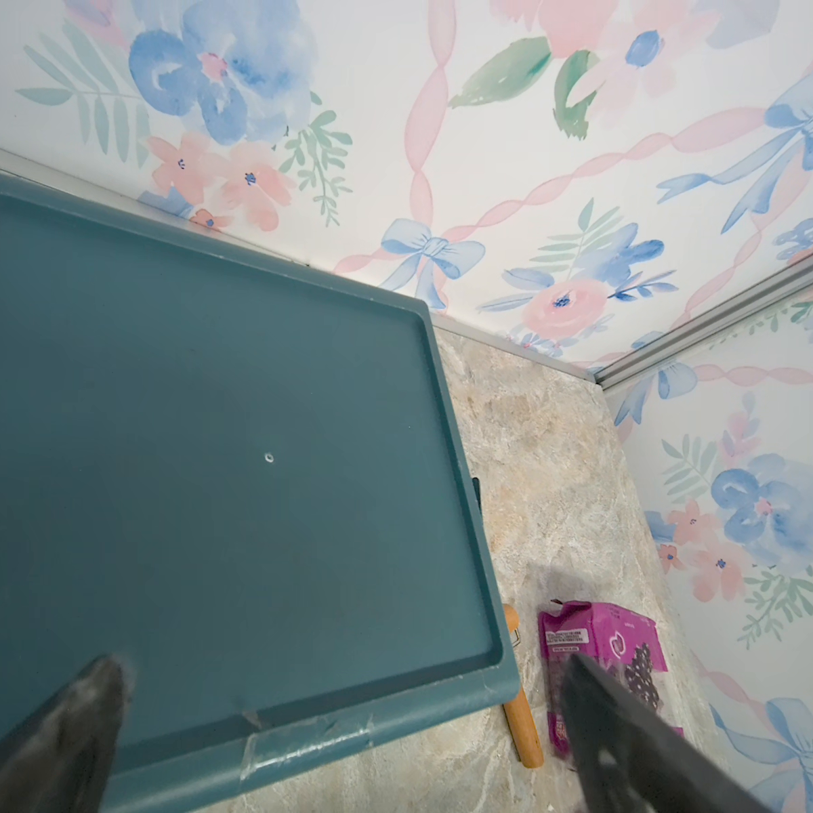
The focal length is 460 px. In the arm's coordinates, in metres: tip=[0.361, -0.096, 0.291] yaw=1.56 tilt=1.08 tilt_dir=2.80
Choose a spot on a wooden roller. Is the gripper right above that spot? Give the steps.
Wooden roller: at (519, 721)
Spot straight below the gripper: (251, 679)
Error right in the image: about 0.347 m
Error up in the image: about -0.026 m
Image right, in the arm's axes = (cos(yaw), sin(yaw)) = (cos(1.56), sin(1.56)) = (0.011, 1.000)
Image up, in the arm's axes = (-sin(yaw), cos(yaw)) = (-1.000, 0.011)
Move = error right * image right + error up * image up = 0.347 * (0.011, 1.000) + (-0.026) * (-1.000, 0.011) = (0.030, 0.347) m
New position = tip + move = (0.361, -0.096) + (0.030, 0.347) = (0.391, 0.251) m
Distance to move = sqrt(0.030^2 + 0.347^2) = 0.348 m
Lined up (within 0.02 m)? 0.348 >= 0.02, so no
